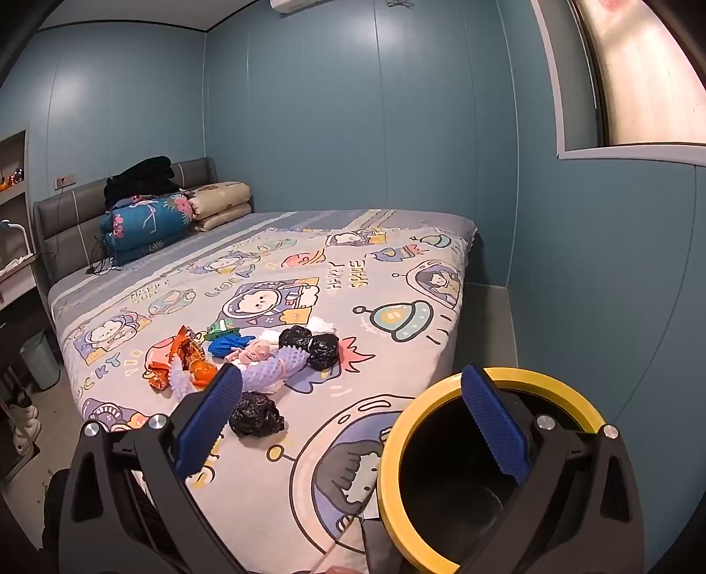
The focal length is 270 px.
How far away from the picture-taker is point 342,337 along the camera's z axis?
514 millimetres

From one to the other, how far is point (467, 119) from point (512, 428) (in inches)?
69.55

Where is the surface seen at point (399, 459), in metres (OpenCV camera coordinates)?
(0.044, 0.163, 0.216)

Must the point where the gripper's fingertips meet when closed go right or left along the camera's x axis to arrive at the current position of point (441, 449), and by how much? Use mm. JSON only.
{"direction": "right", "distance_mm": 110}

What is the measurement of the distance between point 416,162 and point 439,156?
0.522 feet

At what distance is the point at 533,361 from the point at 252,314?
938mm

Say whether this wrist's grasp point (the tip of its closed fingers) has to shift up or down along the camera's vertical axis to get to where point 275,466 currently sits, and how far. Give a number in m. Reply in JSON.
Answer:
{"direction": "down", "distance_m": 0.181}

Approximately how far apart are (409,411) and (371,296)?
16.12 inches

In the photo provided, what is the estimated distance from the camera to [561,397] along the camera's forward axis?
9.52 inches

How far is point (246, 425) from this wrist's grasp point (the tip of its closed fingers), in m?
0.241

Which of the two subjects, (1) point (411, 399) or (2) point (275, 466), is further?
(1) point (411, 399)

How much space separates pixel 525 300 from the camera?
108.3cm

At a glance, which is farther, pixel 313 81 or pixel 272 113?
pixel 272 113

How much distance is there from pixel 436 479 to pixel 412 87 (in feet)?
6.174

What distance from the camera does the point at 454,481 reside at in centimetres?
26.4

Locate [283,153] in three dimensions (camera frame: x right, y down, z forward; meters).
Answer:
(-0.553, -1.059, 1.917)

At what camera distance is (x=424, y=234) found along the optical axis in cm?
110.3

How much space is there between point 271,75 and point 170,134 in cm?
108.2

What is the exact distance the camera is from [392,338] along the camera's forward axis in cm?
49.9

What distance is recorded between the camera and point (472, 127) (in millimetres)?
1327

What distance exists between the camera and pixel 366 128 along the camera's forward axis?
1.597 m

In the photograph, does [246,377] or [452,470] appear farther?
[246,377]

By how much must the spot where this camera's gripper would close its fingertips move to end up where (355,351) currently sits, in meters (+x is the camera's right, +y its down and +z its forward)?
(0.003, 0.078, 0.345)

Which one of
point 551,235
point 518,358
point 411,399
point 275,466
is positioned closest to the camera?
point 275,466

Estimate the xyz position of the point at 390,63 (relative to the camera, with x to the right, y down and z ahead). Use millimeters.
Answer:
(249, -1474, 1323)

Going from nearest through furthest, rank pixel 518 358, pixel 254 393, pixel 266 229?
pixel 254 393 → pixel 518 358 → pixel 266 229

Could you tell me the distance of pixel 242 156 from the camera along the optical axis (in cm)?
207.5
